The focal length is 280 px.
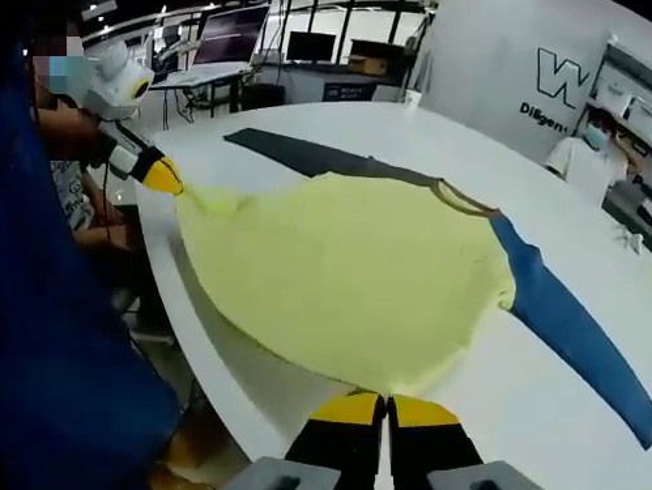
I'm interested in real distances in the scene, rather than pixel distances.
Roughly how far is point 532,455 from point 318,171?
1.576 ft

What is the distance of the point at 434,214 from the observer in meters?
0.389

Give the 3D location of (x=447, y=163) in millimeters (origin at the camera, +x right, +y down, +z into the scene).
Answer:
(274, -195, 582)

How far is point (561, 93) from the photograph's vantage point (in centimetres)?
156.2

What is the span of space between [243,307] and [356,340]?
0.104 m

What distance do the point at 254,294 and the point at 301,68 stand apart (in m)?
2.822

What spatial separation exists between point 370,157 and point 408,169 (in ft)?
0.265

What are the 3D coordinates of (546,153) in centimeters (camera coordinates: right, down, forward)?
(202.6, -94.9, 191.0)

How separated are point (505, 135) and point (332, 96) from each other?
5.677 ft

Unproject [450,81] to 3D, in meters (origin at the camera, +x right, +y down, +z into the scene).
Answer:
(1.175, -1.736, 2.294)

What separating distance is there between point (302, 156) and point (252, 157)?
9.6cm

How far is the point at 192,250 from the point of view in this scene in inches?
10.86

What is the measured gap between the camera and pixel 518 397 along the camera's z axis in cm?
17.7

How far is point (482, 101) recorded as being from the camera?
219.3 cm

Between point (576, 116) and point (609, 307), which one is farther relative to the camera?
point (576, 116)

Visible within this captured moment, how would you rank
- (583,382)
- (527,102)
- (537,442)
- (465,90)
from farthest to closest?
(465,90)
(527,102)
(583,382)
(537,442)

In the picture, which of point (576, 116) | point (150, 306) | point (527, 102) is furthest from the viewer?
point (527, 102)

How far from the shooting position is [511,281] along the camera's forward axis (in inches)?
11.15

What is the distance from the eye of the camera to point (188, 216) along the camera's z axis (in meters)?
0.289

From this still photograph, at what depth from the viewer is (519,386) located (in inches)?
7.34

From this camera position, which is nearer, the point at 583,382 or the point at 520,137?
the point at 583,382

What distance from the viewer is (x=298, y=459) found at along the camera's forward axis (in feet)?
0.198
